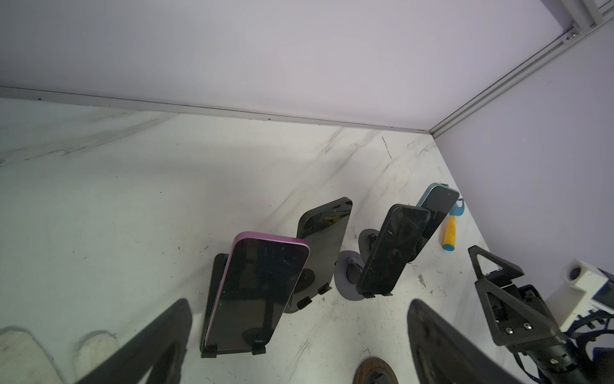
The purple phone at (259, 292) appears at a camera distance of 217 mm.
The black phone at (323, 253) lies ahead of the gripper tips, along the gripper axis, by 134 mm.
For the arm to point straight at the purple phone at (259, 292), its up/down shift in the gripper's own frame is 96 mm down.
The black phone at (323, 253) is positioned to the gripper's right.
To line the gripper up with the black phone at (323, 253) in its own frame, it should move 25 mm right and 92 mm down.
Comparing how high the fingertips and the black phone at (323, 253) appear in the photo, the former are lower.
